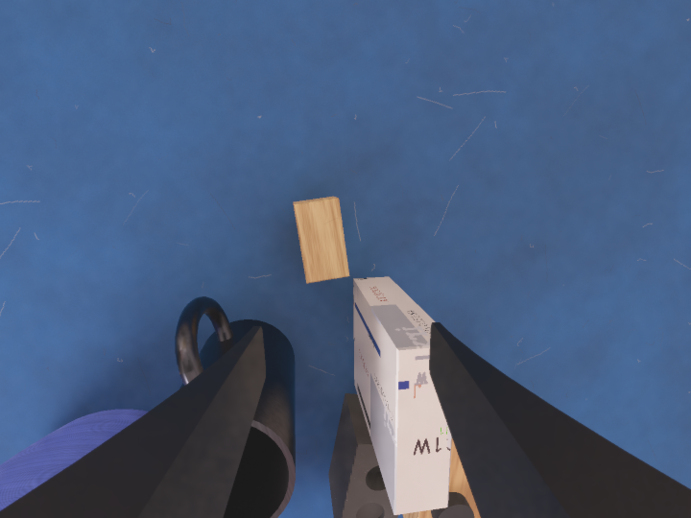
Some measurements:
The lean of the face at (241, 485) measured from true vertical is 0 degrees.
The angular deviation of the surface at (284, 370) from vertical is 0 degrees.
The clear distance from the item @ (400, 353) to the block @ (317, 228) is 1.3 centimeters.
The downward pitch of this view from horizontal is 76 degrees.
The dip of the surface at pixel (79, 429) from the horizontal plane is 77 degrees.
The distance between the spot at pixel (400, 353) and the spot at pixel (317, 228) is 9.8 centimeters.
